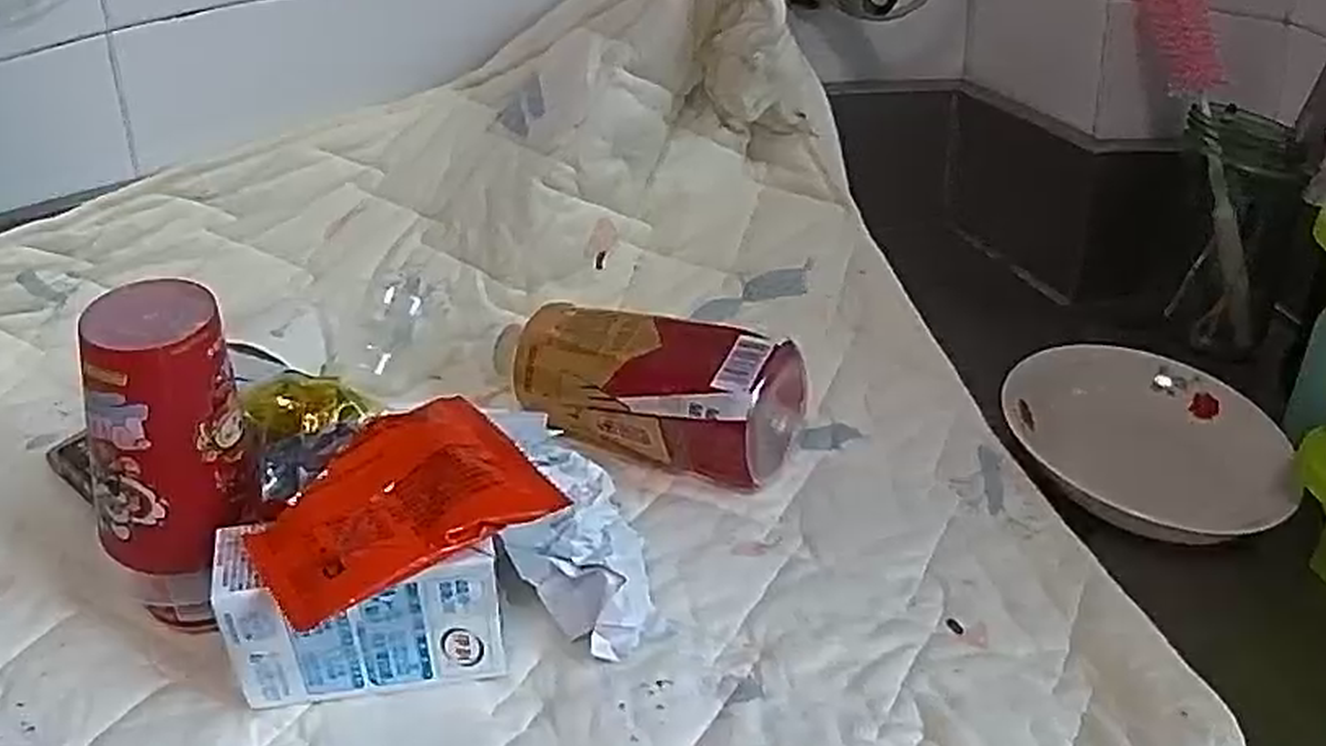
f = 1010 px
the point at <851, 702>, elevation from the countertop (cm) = 0.0
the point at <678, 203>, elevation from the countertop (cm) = 7.2
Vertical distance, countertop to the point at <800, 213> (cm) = 6.7
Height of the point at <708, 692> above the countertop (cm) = 0.0
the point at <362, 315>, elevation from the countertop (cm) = 1.9
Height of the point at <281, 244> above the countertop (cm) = 5.3
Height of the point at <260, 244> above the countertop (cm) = 5.5
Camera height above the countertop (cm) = 30.1
